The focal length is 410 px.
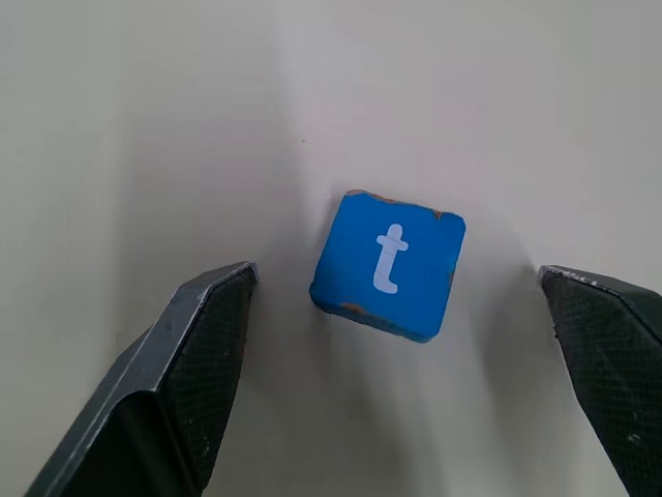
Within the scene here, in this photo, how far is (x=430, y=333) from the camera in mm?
92

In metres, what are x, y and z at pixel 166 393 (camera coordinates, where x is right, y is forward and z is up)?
(-0.023, 0.059, -0.021)

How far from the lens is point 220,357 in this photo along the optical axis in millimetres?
77

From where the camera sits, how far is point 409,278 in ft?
0.316

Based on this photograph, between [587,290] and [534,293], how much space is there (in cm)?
2.7

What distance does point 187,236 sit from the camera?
112mm

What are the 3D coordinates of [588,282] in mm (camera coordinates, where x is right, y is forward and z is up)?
(53, 81, -7)

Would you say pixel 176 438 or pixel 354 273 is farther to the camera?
pixel 354 273

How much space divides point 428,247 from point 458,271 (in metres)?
0.017

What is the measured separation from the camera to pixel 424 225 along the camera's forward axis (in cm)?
10.1

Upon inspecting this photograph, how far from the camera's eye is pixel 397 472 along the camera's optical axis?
0.092m

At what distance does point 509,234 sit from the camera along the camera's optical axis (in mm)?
113

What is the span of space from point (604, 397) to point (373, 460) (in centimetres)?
4.9

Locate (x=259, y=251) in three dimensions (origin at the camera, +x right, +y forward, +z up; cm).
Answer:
(-1.8, 11.1, -0.1)

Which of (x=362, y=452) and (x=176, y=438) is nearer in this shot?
(x=176, y=438)

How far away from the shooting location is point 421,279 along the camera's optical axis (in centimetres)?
9.6

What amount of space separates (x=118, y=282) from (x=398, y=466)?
0.084 metres

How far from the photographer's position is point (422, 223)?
0.333ft

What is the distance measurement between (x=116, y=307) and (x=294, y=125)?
7.3 centimetres

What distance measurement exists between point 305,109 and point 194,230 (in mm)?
51

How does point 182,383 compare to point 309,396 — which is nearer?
point 182,383
